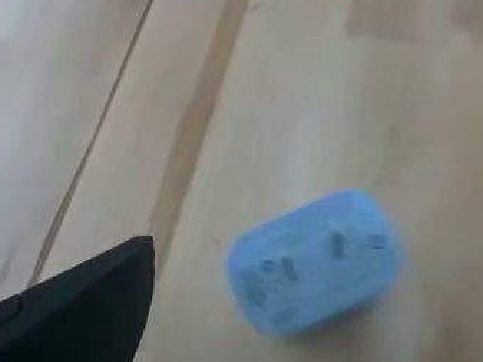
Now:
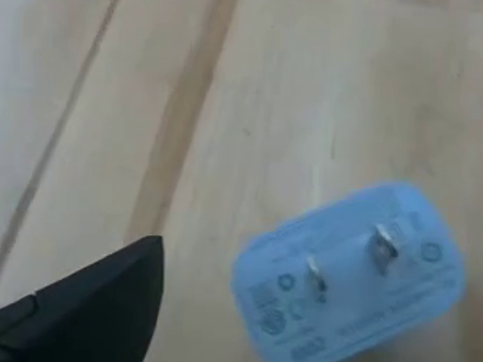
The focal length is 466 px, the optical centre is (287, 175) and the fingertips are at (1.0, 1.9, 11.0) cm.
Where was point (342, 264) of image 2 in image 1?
[310, 252]
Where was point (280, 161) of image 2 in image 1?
[270, 172]
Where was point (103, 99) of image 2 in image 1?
[125, 126]
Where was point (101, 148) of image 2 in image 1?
[123, 167]
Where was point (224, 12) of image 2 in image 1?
[225, 50]
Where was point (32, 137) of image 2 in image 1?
[65, 159]
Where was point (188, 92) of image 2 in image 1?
[195, 118]
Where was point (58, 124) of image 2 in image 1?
[87, 148]
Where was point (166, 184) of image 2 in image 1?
[178, 195]
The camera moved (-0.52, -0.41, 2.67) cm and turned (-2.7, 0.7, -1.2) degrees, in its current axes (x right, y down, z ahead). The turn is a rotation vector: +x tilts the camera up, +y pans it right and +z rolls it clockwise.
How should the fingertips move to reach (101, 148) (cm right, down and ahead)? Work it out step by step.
In image 1: (123, 167)
Lens distortion: small
Without the rotation = (123, 167) rotated by (2.7, -0.7, 1.2) degrees = (117, 141)
Disparity in x = 117 - 101 = 16 px
Pixels from centre = 117 - 287 = -170 px
Depth = (focal length · move right - pixels from centre · move ahead) / disparity = (466 · (-0.52) - (-170) · 2.67) / 16 = (-242.32 - (-453.9)) / 16 = 211.58 / 16 = 13.2 cm
Right of the camera = (x - centre x) · depth / focal length = (101 - 287) · 13.2 / 466 = -5.3 cm
Down from the camera = (y - centre y) · depth / focal length = (148 - 175) · 13.2 / 466 = -0.8 cm
From the fingertips = (right, down, depth) - fingertips = (-5.3, -0.8, 13.2) - (1.0, 1.9, 11.0) = (-6.3, -2.7, 2.2) cm
Would closing now pinch that exact spot? no
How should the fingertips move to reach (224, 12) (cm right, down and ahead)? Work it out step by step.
In image 1: (225, 50)
Lens distortion: small
Without the rotation = (225, 50) rotated by (2.7, -0.7, 1.2) degrees = (221, 25)
Disparity in y = 25 - 12 = 13 px
Pixels from centre = 25 - 175 = -150 px
Depth = (focal length · move down - pixels from centre · move ahead) / disparity = (466 · (-0.41) - (-150) · 2.67) / 13 = (-191.06 - (-400.5)) / 13 = 209.44 / 13 = 16.1 cm
Right of the camera = (x - centre x) · depth / focal length = (224 - 287) · 16.1 / 466 = -2.2 cm
Down from the camera = (y - centre y) · depth / focal length = (12 - 175) · 16.1 / 466 = -5.6 cm
From the fingertips = (right, down, depth) - fingertips = (-2.2, -5.6, 16.1) - (1.0, 1.9, 11.0) = (-3.2, -7.5, 5.1) cm
Would closing now pinch that exact spot? no
